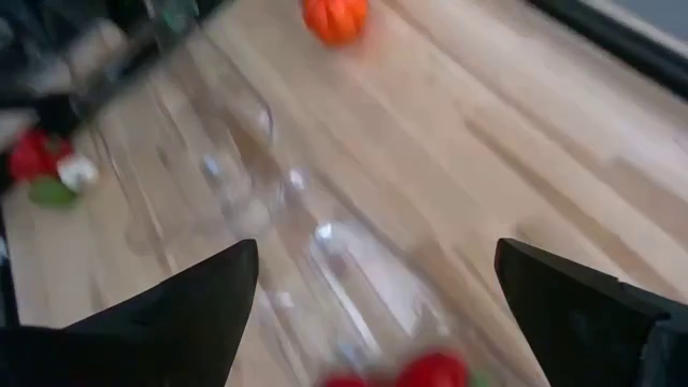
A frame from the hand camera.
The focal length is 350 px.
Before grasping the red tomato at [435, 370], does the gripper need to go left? No
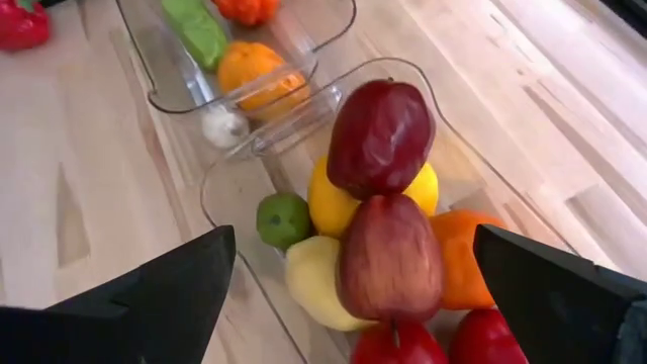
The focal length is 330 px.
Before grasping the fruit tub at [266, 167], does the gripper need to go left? Yes
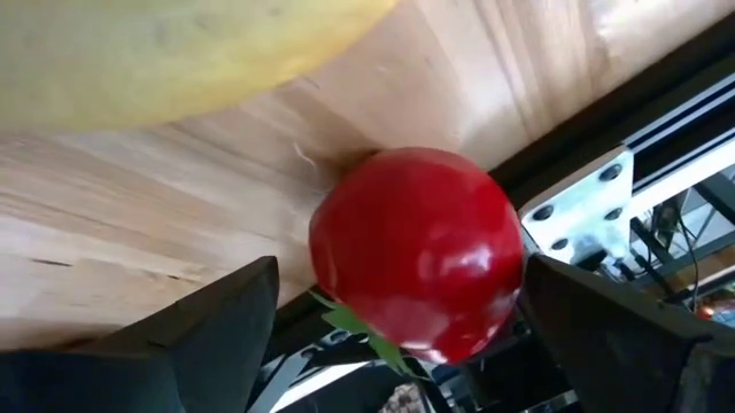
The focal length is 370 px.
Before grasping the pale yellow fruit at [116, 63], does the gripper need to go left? Yes
